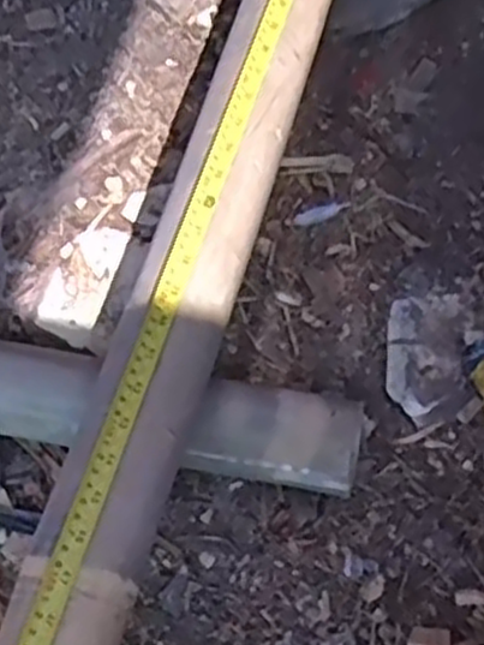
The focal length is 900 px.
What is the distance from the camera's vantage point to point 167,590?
2.141 feet

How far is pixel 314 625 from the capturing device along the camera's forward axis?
632mm

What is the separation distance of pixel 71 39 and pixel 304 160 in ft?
0.95

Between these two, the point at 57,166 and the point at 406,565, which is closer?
the point at 406,565

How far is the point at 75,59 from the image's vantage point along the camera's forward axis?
0.92m

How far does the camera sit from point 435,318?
75.2 cm

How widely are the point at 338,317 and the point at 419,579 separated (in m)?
0.23

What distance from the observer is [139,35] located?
92.6cm

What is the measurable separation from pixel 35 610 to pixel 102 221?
15.60 inches

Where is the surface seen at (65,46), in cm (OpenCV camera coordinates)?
(-17.6, -27.5, 93.6)

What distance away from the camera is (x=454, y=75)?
0.87m

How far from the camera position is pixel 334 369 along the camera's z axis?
74.1cm

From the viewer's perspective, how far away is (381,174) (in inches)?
32.30

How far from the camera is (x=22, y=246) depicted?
2.640 feet

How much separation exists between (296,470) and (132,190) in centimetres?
32.8

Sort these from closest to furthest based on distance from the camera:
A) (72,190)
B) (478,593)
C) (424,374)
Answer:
(478,593), (424,374), (72,190)

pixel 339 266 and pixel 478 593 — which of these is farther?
pixel 339 266

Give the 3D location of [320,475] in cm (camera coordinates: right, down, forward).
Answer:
(5.6, 10.9, 63.3)

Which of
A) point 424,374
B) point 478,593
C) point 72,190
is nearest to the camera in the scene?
point 478,593

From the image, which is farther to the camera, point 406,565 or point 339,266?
point 339,266

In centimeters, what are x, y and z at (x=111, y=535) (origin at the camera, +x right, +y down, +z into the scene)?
(-7.8, 12.8, 53.3)

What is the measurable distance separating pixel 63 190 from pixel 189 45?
0.20m

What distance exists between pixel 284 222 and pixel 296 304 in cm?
8.1
